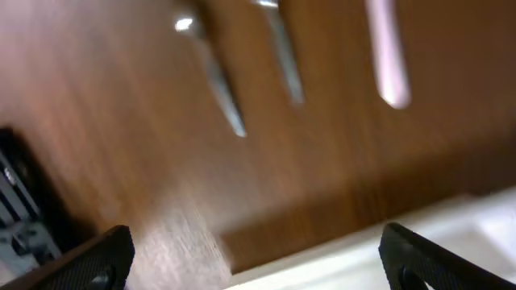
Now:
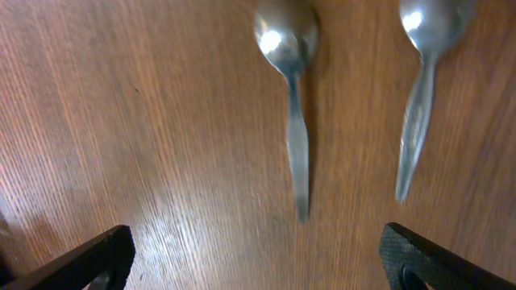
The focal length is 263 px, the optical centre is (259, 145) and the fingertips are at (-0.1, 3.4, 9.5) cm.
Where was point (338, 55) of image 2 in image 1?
[222, 23]
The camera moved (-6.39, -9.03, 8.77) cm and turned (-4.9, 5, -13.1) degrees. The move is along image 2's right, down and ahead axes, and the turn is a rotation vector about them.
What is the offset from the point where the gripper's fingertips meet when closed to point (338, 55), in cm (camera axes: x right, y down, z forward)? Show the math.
In image 1: (222, 23)
Lens distortion: small
Without the rotation = (222, 23) rotated by (4.9, -5, 13.1) degrees = (229, -15)
Disparity in x = 229 - 338 = -109 px
Pixels from centre = 229 - 259 = -30 px
Depth = (focal length * move right - pixels from centre * move ahead) / disparity = (263 * (-6.39) - (-30) * 8.77) / (-109) = (-1680.57 - (-263.1)) / (-109) = -1417.47 / (-109) = 13.0 cm
Right of the camera = (x - centre x) * depth / focal length = (338 - 259) * 13.0 / 263 = 3.9 cm
Down from the camera = (y - centre y) * depth / focal length = (55 - 145) * 13.0 / 263 = -4.4 cm
From the fingertips = (right, down, depth) - fingertips = (3.9, -4.4, 13.0) - (-0.1, 3.4, 9.5) = (4.0, -7.8, 3.5) cm
Would the fingertips close on that exact spot? no
